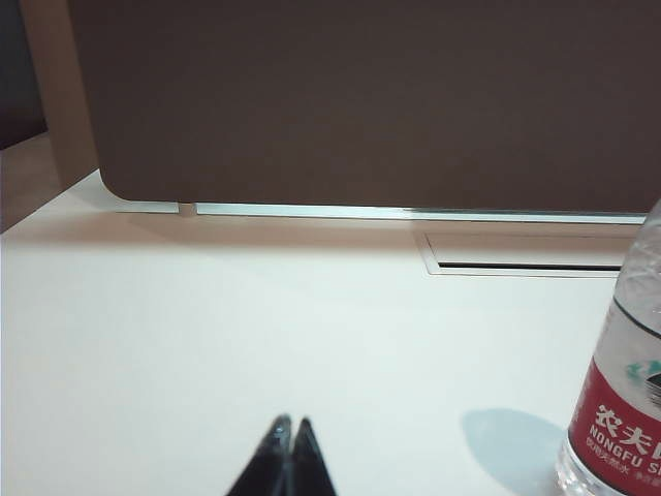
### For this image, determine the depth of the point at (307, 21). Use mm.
516

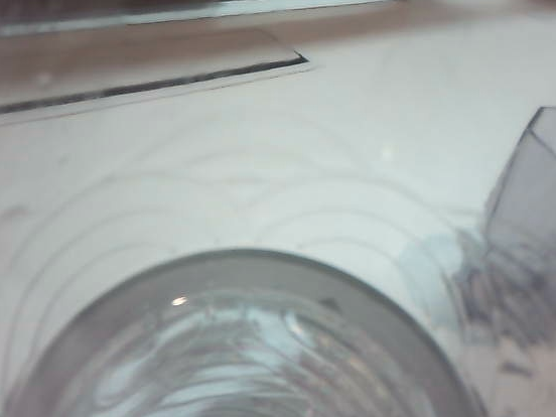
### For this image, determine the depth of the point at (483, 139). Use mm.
414

